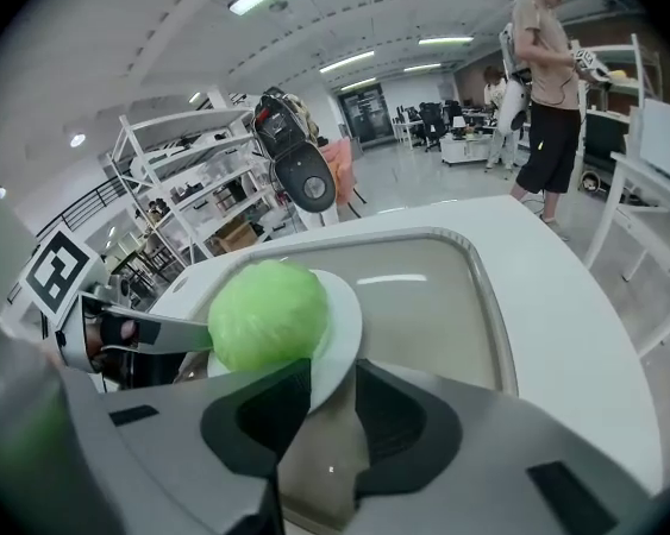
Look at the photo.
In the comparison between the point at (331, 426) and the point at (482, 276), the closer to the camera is the point at (331, 426).
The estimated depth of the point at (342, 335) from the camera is 13 cm.
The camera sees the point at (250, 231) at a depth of 213 cm.
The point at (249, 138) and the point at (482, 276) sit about 310 cm from each other.
